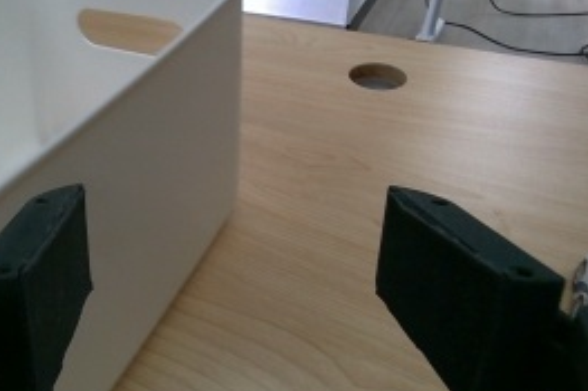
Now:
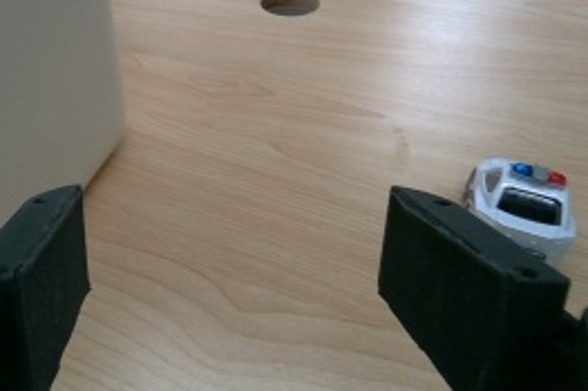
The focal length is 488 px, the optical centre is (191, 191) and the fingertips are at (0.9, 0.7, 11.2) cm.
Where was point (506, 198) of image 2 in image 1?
out of view
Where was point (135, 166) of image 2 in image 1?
[245, 234]
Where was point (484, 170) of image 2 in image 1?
out of view
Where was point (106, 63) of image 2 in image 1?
[224, 125]
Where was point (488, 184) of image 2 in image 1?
out of view
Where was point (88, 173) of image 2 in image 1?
[205, 240]
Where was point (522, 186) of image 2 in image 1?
out of view
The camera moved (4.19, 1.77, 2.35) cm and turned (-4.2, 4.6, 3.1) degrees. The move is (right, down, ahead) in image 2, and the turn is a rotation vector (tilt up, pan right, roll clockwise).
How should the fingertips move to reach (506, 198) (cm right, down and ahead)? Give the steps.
Same point in image 1: out of view, so can't triangulate
Estimated depth: about 21.1 cm
Right of the camera: about 13.8 cm
Down from the camera: about 0.3 cm
From the fingertips = (right, down, depth) - fingertips = (13.8, 0.3, 21.1) - (0.9, 0.7, 11.2) = (12.9, -0.4, 9.9) cm
Between the fingers? no
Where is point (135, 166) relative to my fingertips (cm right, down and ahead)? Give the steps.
Same point in image 1: (245, 234)
Lens distortion: small
Without the rotation = (245, 234) rotated by (4.2, -4.6, -3.1) degrees = (207, 196)
Parallax in x = 207 - 135 = 72 px
Pixels from centre = 207 - 191 = 16 px
Depth = (focal length * move right - pixels from centre * move ahead) / parallax = (488 * 4.19 - 16 * 2.35) / 72 = (2044.72 - 37.6) / 72 = 2007.12 / 72 = 27.9 cm
Right of the camera = (x - centre x) * depth / focal length = (135 - 191) * 27.9 / 488 = -3.2 cm
Down from the camera = (y - centre y) * depth / focal length = (166 - 191) * 27.9 / 488 = -1.4 cm
From the fingertips = (right, down, depth) - fingertips = (-3.2, -1.4, 27.9) - (0.9, 0.7, 11.2) = (-4.1, -2.1, 16.7) cm
Between the fingers? no
